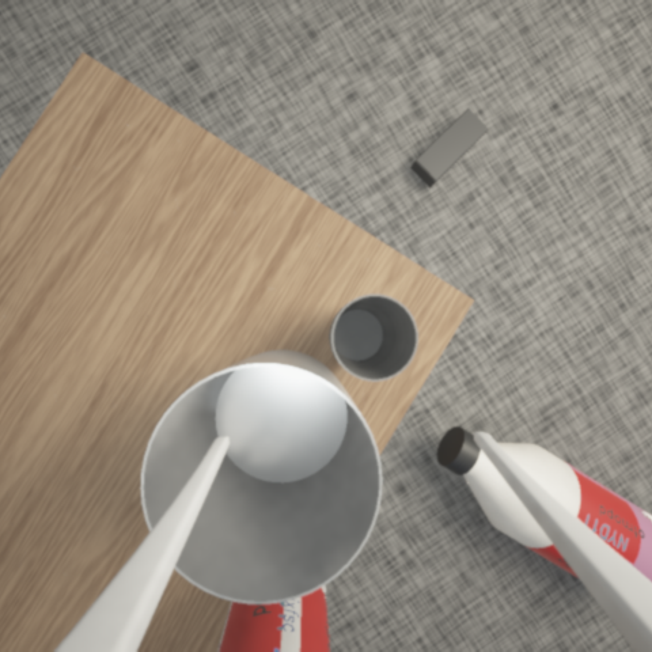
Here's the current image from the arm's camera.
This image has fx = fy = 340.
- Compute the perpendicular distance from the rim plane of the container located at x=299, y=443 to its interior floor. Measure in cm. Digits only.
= 11
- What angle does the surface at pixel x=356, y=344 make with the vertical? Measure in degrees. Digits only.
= 90
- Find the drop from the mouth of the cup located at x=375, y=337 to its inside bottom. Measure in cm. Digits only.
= 7
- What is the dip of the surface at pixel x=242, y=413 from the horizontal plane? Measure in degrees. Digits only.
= 0
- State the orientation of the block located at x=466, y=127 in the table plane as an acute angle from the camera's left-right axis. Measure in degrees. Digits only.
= 45
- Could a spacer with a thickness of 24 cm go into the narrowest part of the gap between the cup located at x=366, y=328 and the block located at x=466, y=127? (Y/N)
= N
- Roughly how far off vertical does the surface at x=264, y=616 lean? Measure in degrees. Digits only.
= 0
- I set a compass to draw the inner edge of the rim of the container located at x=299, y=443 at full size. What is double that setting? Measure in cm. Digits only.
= 10
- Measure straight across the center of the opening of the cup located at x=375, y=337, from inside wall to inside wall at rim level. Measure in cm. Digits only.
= 5
